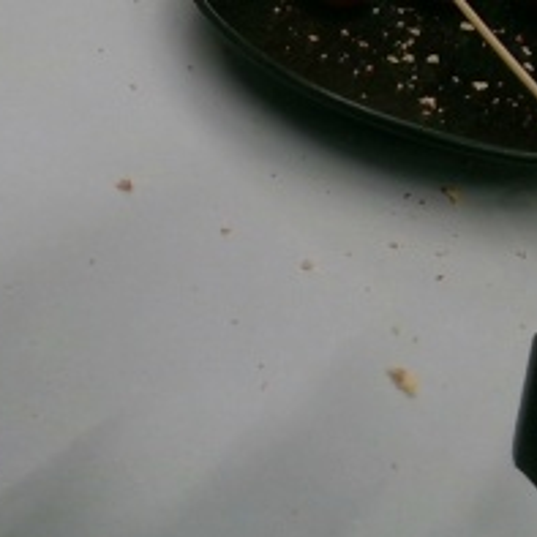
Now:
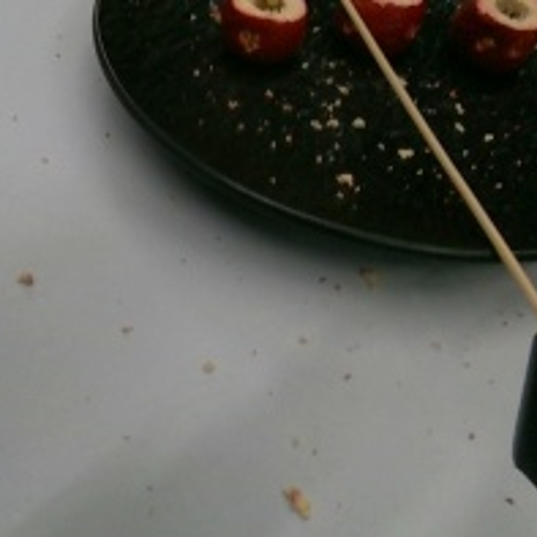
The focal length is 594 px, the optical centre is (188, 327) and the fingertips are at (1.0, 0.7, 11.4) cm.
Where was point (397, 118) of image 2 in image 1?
[467, 57]
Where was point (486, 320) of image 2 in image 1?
out of view
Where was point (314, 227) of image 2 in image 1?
[409, 133]
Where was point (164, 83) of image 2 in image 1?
[249, 14]
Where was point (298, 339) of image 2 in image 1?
[389, 244]
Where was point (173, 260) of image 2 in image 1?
[263, 174]
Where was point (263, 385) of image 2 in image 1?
[359, 282]
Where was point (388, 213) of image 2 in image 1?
[474, 128]
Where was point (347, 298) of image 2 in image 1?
[432, 212]
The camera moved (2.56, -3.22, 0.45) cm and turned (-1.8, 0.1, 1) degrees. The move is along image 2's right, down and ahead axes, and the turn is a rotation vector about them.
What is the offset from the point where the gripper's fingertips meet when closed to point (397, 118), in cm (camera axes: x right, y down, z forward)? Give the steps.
In image 1: (467, 57)
Lens distortion: small
With the camera's turn undone = (467, 57) rotated by (1.8, -0.1, -1) degrees = (465, 29)
Parallax in y = 29 − 118 = -89 px
Pixels from centre = 29 − 327 = -298 px
Depth = (focal length × move down − pixels from centre × move ahead) / parallax = (594 × (-3.22) − (-298) × 0.45) / (-89) = (-1912.68 − (-134.1)) / (-89) = -1778.58 / (-89) = 20.0 cm
Right of the camera = (x − centre x) × depth / focal length = (397 − 188) × 20.0 / 594 = 7.0 cm
Down from the camera = (y − centre y) × depth / focal length = (118 − 327) × 20.0 / 594 = -7.0 cm
Offset = (right, down, depth) − fingertips = (7.0, -7.0, 20.0) − (1.0, 0.7, 11.4) = (6.0, -7.7, 8.6) cm
Is that point where the fingertips would close? no
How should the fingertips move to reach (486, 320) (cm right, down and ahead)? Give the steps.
In image 1: out of view, so can't triangulate
Estimated depth ≈ 16.7 cm
Right of the camera = (x − centre x) × depth / focal length = (486 − 188) × 16.7 / 594 = 8.4 cm
Down from the camera = (y − centre y) × depth / focal length = (320 − 327) × 16.7 / 594 = -0.2 cm
Offset = (right, down, depth) − fingertips = (8.4, -0.2, 16.7) − (1.0, 0.7, 11.4) = (7.4, -0.9, 5.3) cm
Is that point where the fingertips would close? no
